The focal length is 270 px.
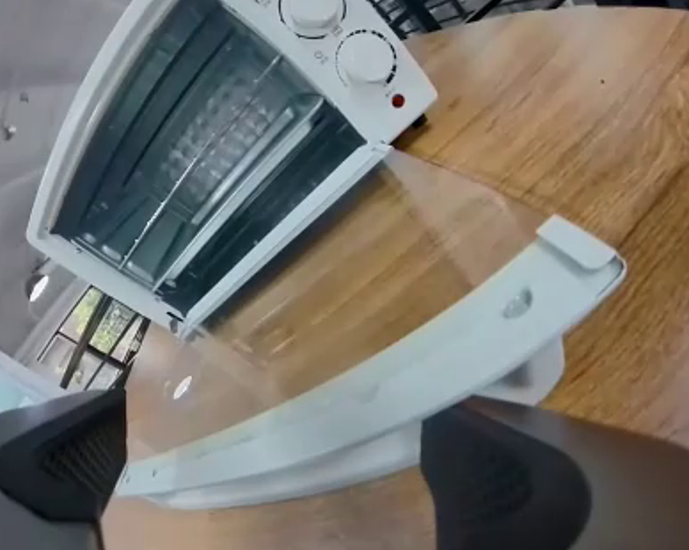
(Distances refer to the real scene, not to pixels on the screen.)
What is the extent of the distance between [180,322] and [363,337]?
0.877ft

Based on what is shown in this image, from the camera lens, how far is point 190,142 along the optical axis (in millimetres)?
379

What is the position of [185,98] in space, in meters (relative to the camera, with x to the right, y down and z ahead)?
(-0.208, -0.253, 0.286)

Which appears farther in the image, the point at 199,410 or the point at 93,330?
the point at 93,330

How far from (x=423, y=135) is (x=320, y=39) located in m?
0.135

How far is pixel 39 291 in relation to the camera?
99.38 inches

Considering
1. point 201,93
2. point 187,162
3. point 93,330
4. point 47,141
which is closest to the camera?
point 201,93

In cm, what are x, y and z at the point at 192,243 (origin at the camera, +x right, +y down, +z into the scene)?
(-16.6, -3.5, 26.2)

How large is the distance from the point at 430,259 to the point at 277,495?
0.543 ft

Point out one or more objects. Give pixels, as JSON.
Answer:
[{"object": "handle bar", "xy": [391, 453]}]

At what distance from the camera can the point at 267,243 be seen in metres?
0.272

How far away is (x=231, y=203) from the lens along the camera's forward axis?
0.821 feet

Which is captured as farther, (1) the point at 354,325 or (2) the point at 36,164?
(2) the point at 36,164

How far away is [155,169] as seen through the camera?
1.223ft

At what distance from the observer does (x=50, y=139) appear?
2.334 meters

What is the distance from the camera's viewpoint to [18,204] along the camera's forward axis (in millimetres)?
2264

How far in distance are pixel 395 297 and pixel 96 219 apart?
0.388 metres

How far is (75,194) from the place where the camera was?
195 mm
